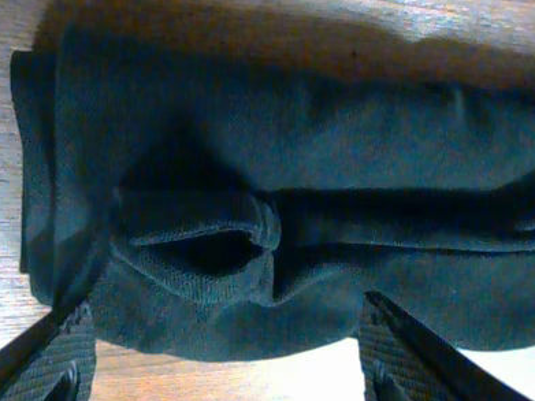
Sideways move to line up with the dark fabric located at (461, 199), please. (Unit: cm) right by 7.6 cm
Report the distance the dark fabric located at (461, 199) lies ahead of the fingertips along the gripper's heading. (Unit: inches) approximately 2.1 in
